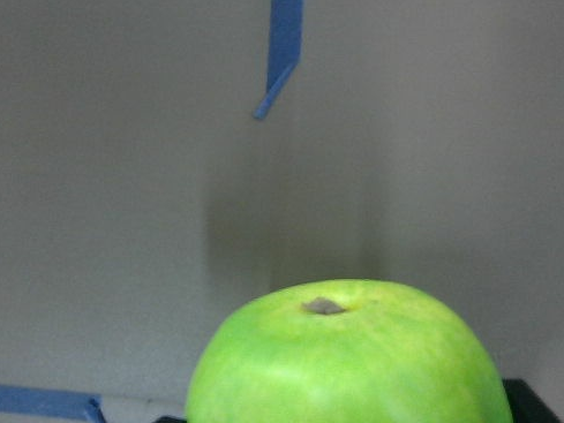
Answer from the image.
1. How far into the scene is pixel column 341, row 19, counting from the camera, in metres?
~0.163m
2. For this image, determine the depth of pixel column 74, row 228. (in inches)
~7.1in
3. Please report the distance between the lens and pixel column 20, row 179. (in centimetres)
~18.0cm
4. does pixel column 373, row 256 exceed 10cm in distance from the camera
yes
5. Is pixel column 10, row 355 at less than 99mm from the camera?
no
